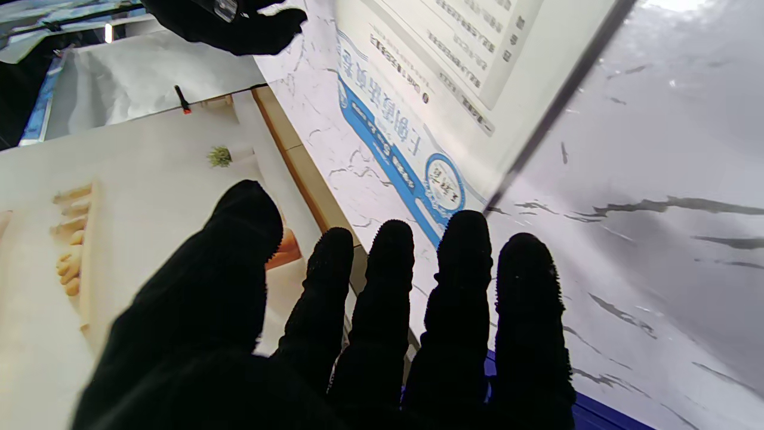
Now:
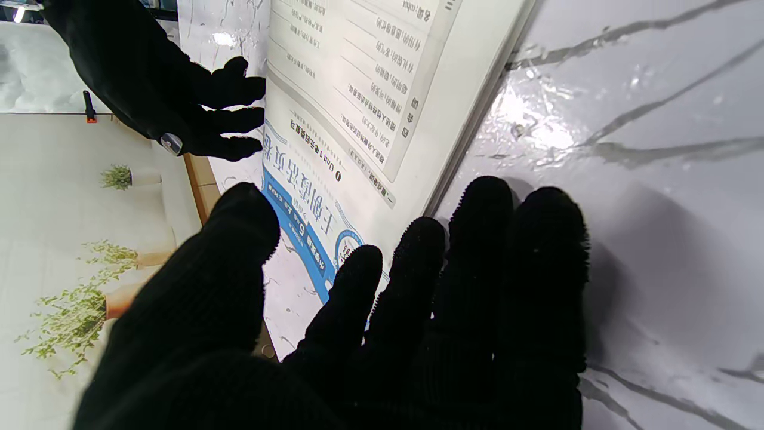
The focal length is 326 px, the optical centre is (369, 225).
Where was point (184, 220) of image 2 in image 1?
[281, 184]
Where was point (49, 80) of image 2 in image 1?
[146, 87]
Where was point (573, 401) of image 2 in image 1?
on the gripper
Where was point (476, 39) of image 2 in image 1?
out of view
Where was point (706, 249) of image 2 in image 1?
out of view
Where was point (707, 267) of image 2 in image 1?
out of view
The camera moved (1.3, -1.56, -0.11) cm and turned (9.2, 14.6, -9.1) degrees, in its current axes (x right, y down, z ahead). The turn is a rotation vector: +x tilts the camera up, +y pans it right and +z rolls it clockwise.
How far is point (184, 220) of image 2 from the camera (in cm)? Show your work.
In image 1: (281, 184)
Lens distortion: small
With the camera's turn undone = (281, 184) rotated by (-9.2, -14.6, 9.1) degrees = (189, 213)
Shift in y = 213 − 220 = -7 px, too small to triangulate
Depth ≈ 77.9 cm
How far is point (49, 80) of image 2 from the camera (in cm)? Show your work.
In image 1: (146, 87)
Lens distortion: small
With the camera's turn undone = (146, 87) rotated by (-9.2, -14.6, 9.1) degrees = (46, 76)
Shift in y = 76 − 80 = -4 px, too small to triangulate
Depth ≈ 178.0 cm
